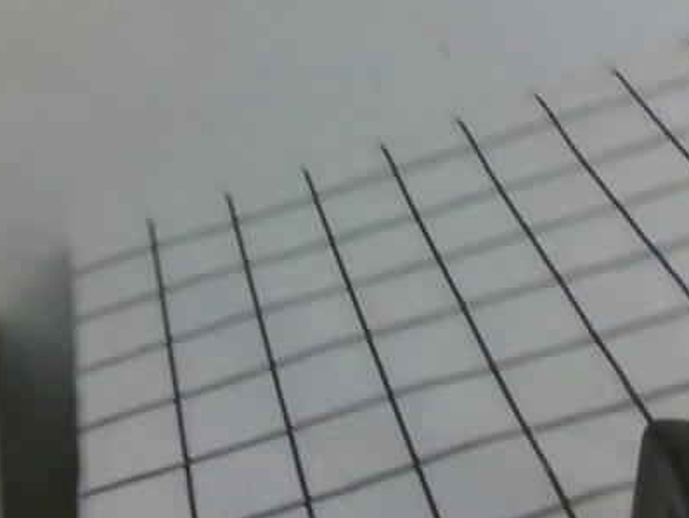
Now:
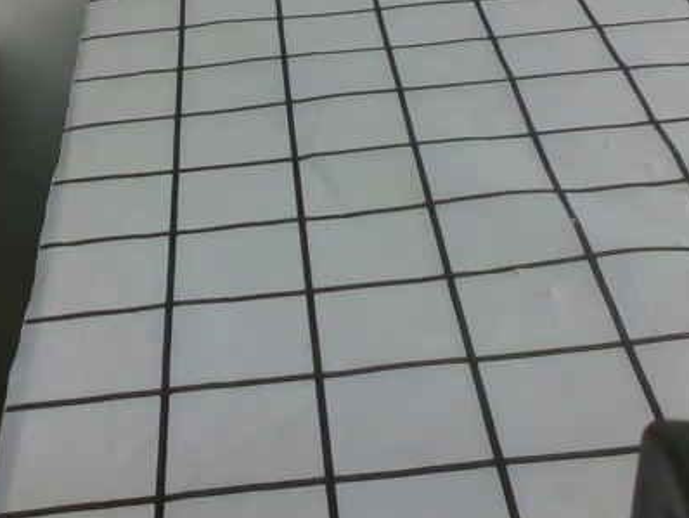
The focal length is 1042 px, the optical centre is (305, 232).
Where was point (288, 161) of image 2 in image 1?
[284, 436]
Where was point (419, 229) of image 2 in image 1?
[413, 496]
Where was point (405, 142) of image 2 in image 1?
[383, 396]
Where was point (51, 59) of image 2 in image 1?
[43, 319]
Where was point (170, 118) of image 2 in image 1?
[170, 402]
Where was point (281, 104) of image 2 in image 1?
[266, 370]
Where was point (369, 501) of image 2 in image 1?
out of view
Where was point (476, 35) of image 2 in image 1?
[426, 260]
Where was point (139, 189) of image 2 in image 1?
[157, 490]
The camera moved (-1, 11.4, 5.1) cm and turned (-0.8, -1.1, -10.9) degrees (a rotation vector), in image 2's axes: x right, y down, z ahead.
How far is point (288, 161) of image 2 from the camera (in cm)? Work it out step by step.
Same point in image 1: (284, 436)
Lens distortion: small
Corrected for the turn = (284, 436) rotated by (0.8, 1.1, 10.9) degrees = (267, 415)
Disparity in y = 415 - 161 = 254 px
Pixels from centre = 415 - 232 = 183 px
Depth = (focal length × move down - pixels from centre × move ahead) / disparity = (1042 × 11.4 - 183 × 5.1) / 254 = (11878.8 - 933.3) / 254 = 10945.5 / 254 = 43.1 cm
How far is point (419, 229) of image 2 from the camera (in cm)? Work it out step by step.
Same point in image 1: (413, 496)
Lens distortion: small
Corrected for the turn = (413, 496) rotated by (0.8, 1.1, 10.9) degrees = (382, 499)
Disparity in y = 499 - 229 = 270 px
Pixels from centre = 499 - 232 = 267 px
Depth = (focal length × move down - pixels from centre × move ahead) / disparity = (1042 × 11.4 - 267 × 5.1) / 270 = (11878.8 - 1361.7) / 270 = 10517.1 / 270 = 39.0 cm
